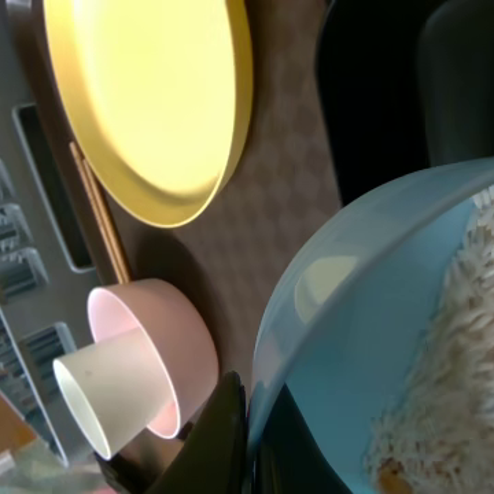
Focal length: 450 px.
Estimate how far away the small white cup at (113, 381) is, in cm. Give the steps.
True span: about 6.6 cm
Endpoints: (95, 344), (138, 432)
Span in the image = sqrt((138 - 95)^2 + (432 - 344)^2) = 98 px
Depth = focal length * true span / span in the image = 450 * 6.6 / 98 = 30.3 cm
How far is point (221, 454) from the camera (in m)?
0.061
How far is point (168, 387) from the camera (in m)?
0.315
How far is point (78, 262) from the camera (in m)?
0.395
